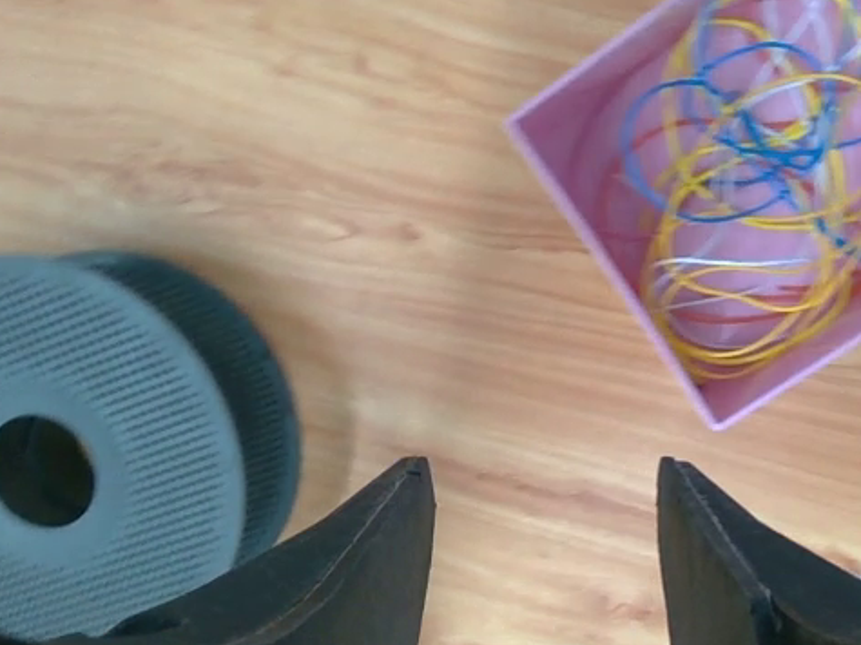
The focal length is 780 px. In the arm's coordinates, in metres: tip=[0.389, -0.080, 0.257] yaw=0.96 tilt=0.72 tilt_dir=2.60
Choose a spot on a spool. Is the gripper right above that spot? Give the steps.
Spool: at (69, 450)
Where the gripper would land: (568, 338)
Error right in the image ≈ -0.240 m
Error up in the image ≈ -0.047 m
Image right, in the arm's axes = (cos(yaw), sin(yaw)) = (cos(0.96), sin(0.96)) = (0.574, 0.819)
Image up, in the arm's axes = (-sin(yaw), cos(yaw)) = (-0.819, 0.574)
Move = error right × image right + error up × image up = -0.240 × (0.574, 0.819) + (-0.047) × (-0.819, 0.574) = (-0.099, -0.224) m
Target = tip + move = (0.389, -0.080) + (-0.099, -0.224) = (0.290, -0.304) m
Distance to move = √((-0.099)² + (-0.224)²) = 0.245 m
Lined up (within 0.02 m)? 0.245 ≥ 0.02, so no
